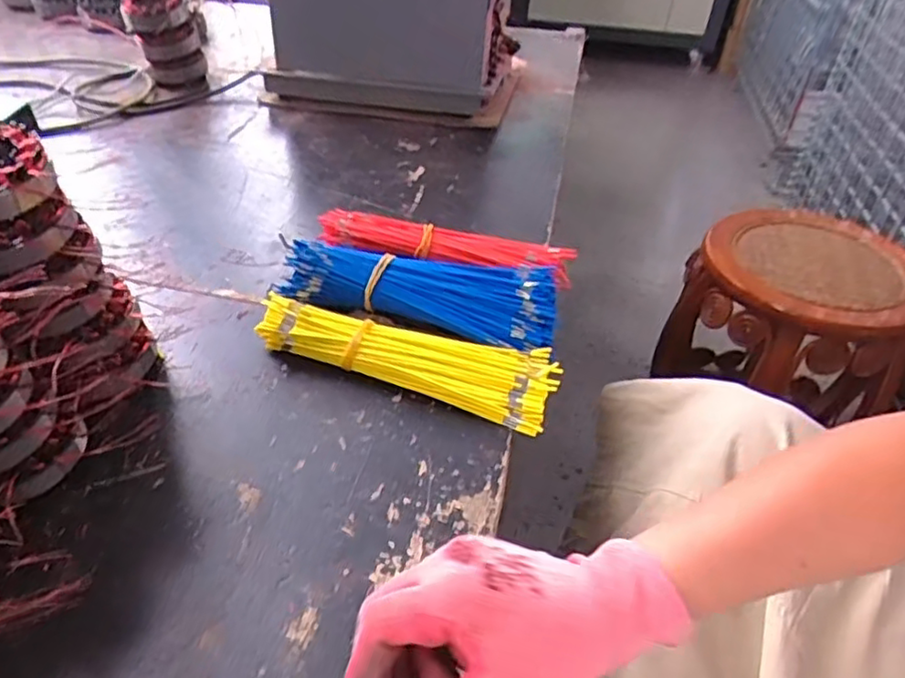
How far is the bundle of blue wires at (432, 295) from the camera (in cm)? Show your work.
Endpoints: (274, 286), (556, 318)
True size ≈ 25.2 cm
Apparent size = sqrt((556 - 274)^2 + (318 - 286)^2) = 284 px
Focal length ≈ 650 px
Distance from the camera = focal length * true size / apparent size = 650 * 25.2 / 284 = 57.7 cm
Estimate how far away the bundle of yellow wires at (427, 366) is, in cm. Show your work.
Endpoints: (264, 300), (550, 395)
True size ≈ 24.3 cm
Apparent size = sqrt((550 - 264)^2 + (395 - 300)^2) = 301 px
Distance from the camera = focal length * true size / apparent size = 650 * 24.3 / 301 = 52.5 cm
